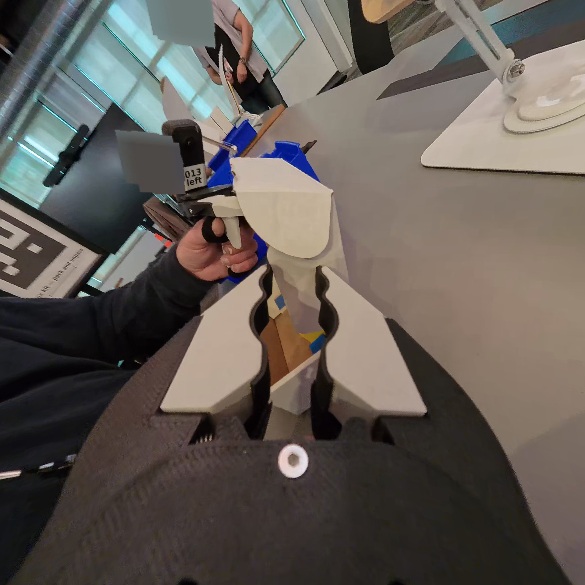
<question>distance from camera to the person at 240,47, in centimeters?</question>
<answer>~209.7 cm</answer>
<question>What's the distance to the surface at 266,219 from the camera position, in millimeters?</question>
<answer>~134 mm</answer>
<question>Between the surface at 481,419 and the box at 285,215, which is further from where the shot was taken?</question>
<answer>the box at 285,215</answer>
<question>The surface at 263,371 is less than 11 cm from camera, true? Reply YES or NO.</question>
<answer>YES</answer>
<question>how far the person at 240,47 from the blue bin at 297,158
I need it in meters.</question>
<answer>~2.542 m</answer>
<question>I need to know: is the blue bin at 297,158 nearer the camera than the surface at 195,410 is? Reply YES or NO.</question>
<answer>NO</answer>
